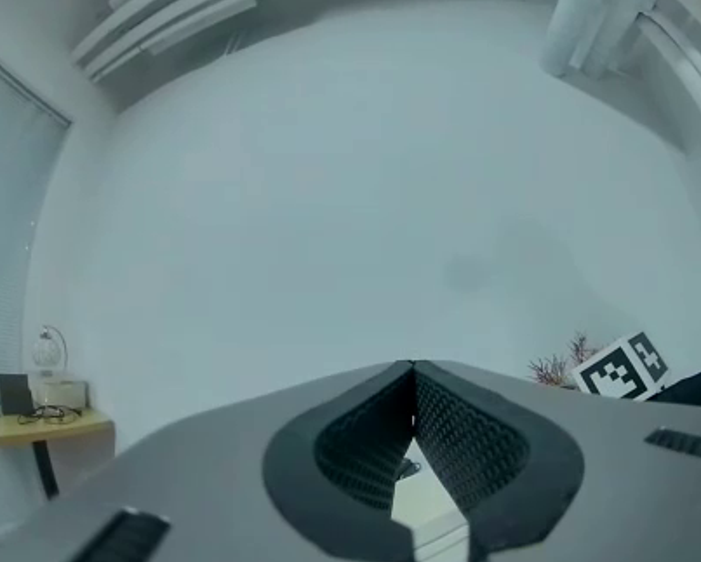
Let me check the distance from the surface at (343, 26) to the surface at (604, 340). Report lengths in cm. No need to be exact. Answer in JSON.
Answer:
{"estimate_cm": 176}
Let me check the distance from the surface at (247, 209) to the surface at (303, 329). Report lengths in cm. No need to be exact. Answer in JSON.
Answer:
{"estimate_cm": 47}
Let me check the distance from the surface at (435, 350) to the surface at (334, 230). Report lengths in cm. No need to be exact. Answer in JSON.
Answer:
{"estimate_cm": 46}
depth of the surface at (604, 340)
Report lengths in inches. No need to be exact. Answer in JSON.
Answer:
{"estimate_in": 21}
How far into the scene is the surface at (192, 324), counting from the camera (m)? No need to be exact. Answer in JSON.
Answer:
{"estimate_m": 0.91}
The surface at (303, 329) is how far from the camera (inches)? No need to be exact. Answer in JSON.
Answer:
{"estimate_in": 31}
